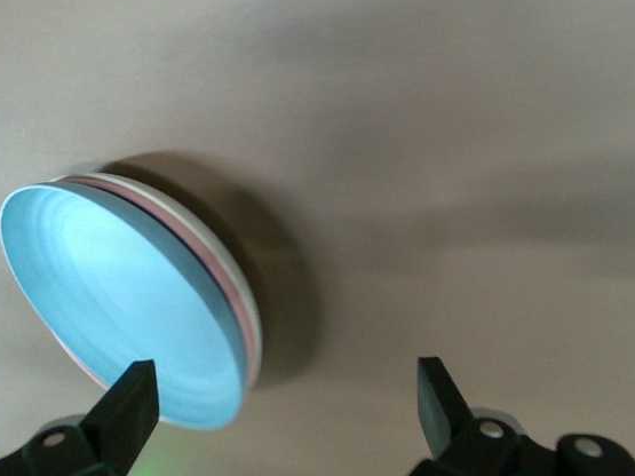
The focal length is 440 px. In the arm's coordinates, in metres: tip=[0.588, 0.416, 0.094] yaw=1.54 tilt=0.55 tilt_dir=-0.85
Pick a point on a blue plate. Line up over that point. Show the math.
Blue plate: at (111, 293)
Where the gripper would land: (373, 231)
Error right in the picture ≈ -0.192 m
Error up in the picture ≈ -0.084 m
Picture right, in the arm's axes = (cos(yaw), sin(yaw)) = (cos(1.54), sin(1.54)) = (0.031, 1.000)
Picture up, in the arm's axes = (-sin(yaw), cos(yaw)) = (-1.000, 0.031)
Move = error right × picture right + error up × picture up = -0.192 × (0.031, 1.000) + (-0.084) × (-1.000, 0.031) = (0.078, -0.195) m
Goal = tip + move = (0.588, 0.416) + (0.078, -0.195) = (0.666, 0.221) m
Length of the move = √(0.078² + (-0.195)²) = 0.210 m
Lined up already (within 0.02 m)? 0.210 ≥ 0.02, so no
